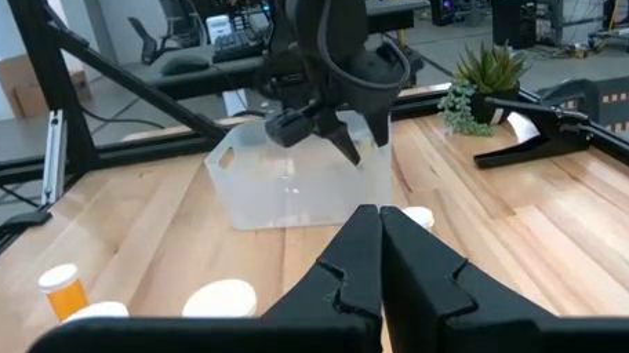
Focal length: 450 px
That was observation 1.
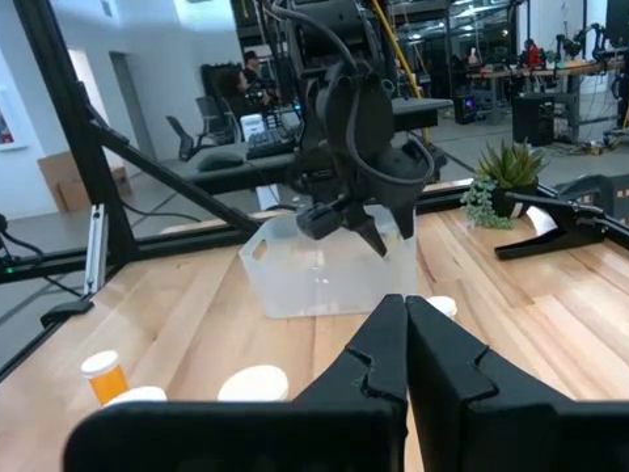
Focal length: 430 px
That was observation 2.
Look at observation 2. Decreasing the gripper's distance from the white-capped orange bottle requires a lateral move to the left.
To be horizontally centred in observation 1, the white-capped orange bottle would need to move right.
